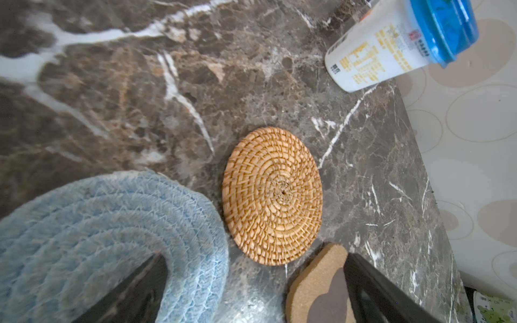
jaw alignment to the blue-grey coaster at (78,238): 0.081 meters left, 0.022 meters up
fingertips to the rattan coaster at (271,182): 0.065 meters
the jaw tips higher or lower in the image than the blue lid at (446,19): lower
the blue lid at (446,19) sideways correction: 0.156 meters right
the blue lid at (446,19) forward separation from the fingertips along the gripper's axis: 0.120 meters
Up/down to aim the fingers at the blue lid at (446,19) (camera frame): up
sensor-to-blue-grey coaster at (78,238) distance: 0.082 meters
